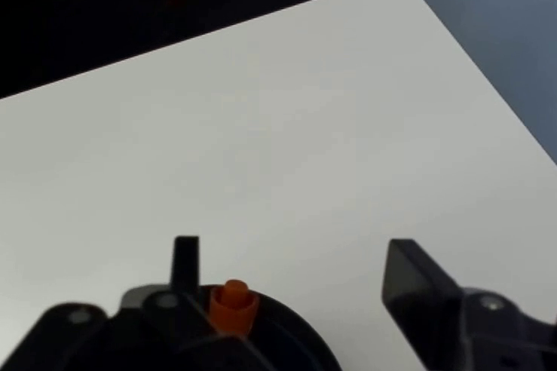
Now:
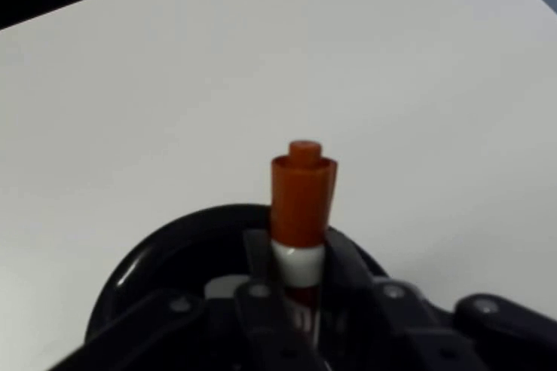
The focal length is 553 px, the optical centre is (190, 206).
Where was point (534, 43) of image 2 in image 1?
[493, 139]
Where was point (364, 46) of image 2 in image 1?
[344, 131]
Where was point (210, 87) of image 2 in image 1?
[205, 161]
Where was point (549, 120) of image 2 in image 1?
[499, 212]
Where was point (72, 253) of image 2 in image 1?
hidden
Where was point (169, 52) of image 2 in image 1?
[171, 125]
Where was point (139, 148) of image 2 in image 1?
[139, 215]
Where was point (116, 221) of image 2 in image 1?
[114, 282]
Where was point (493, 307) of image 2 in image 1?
on the gripper
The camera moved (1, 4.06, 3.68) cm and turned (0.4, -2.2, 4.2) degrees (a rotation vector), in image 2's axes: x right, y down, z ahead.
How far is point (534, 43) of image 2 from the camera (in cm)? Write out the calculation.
In image 1: (493, 139)
Lens distortion: small
Corrected for the turn = (493, 139) rotated by (-0.4, 2.2, -4.2) degrees = (515, 118)
Shift in y = 118 - 43 = 75 px
Pixels from centre = 118 - 206 = -88 px
Depth = (focal length * move down - pixels from centre * move ahead) / shift = (553 * 4.06 - (-88) * 3.68) / 75 = (2245.18 - (-323.84)) / 75 = 2569.02 / 75 = 34.3 cm
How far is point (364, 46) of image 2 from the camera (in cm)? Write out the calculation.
In image 1: (344, 131)
Lens distortion: small
Corrected for the turn = (344, 131) rotated by (-0.4, 2.2, -4.2) degrees = (361, 122)
Shift in y = 122 - 46 = 76 px
Pixels from centre = 122 - 206 = -84 px
Depth = (focal length * move down - pixels from centre * move ahead) / shift = (553 * 4.06 - (-84) * 3.68) / 76 = (2245.18 - (-309.12)) / 76 = 2554.3 / 76 = 33.6 cm
